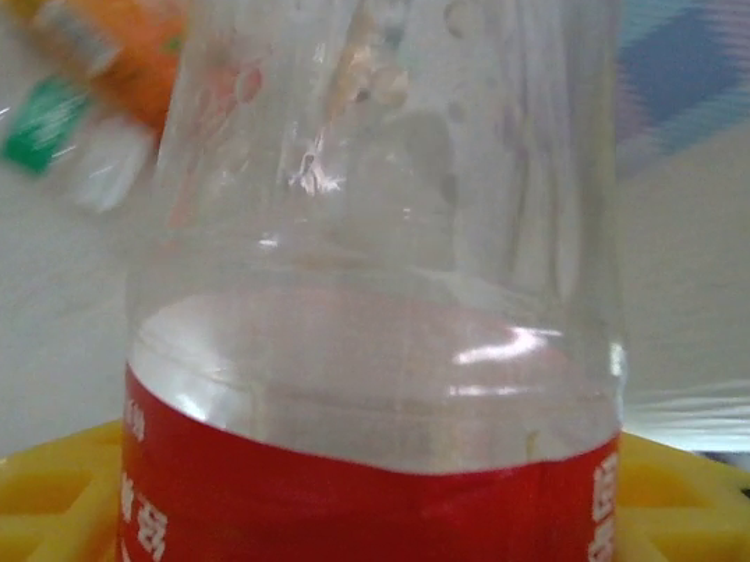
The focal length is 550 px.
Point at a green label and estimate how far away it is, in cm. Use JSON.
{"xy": [53, 109], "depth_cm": 21.1}
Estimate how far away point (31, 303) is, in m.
0.226
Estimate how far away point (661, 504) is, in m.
0.061
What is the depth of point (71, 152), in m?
0.215
